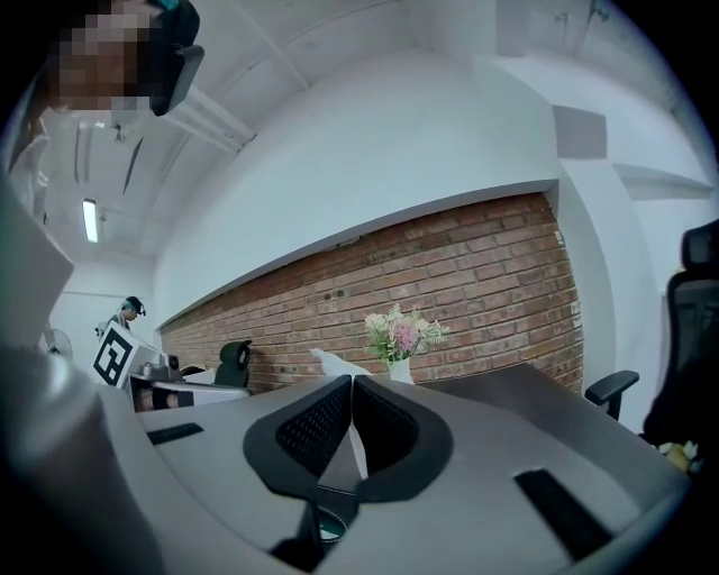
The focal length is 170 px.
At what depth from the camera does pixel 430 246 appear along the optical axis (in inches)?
25.84

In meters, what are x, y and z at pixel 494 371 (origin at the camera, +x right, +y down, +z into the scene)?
(0.526, 0.296, 0.504)

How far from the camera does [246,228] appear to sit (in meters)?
0.90

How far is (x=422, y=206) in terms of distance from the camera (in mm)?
564

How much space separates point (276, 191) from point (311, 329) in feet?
2.62

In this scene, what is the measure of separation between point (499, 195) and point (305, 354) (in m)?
1.15

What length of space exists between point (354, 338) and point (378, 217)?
20.53 inches

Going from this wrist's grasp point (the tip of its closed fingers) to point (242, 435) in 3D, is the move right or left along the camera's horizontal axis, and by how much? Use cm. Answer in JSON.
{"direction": "left", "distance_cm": 3.0}

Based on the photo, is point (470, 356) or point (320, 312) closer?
point (470, 356)

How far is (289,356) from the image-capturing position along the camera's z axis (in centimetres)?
87.7

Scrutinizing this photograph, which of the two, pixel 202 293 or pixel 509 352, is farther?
pixel 202 293

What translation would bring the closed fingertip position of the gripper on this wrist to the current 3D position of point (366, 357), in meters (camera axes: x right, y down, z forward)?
(0.054, 0.232, 0.614)

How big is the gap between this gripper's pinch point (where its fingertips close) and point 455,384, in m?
0.62

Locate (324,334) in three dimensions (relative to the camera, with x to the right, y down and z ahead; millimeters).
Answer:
(-157, 200, 806)

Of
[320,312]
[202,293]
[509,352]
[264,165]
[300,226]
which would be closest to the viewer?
[509,352]

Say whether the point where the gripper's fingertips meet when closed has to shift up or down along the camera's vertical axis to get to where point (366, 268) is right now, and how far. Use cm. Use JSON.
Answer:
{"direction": "up", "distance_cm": 16.1}

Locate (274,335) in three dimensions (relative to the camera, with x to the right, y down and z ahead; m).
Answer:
(-0.479, 0.247, 0.926)

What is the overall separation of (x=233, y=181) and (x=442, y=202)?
1.55m

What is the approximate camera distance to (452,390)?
49.5 cm

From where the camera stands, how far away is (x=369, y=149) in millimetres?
642

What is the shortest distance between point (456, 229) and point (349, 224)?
443 mm

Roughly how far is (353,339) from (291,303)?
399 millimetres

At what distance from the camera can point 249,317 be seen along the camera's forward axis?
1.02m

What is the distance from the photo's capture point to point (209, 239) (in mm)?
1105

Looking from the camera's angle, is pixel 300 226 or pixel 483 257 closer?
pixel 483 257

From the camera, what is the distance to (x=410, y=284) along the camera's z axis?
0.68 metres

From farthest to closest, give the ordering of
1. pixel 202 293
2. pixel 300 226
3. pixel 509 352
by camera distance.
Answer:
pixel 202 293 → pixel 300 226 → pixel 509 352
